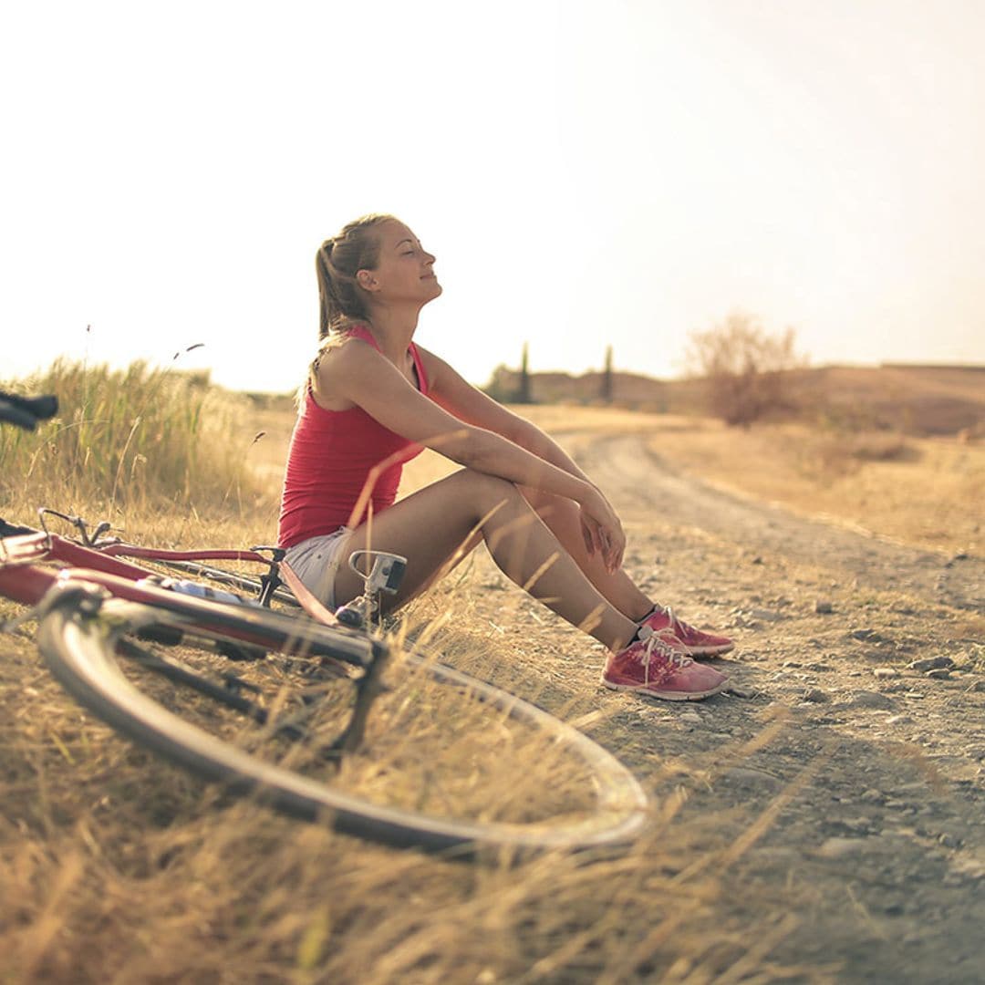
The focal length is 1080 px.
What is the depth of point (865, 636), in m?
4.92
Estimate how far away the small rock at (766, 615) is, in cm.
542.6
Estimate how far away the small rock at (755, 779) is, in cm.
290.2
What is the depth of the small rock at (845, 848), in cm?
248.6
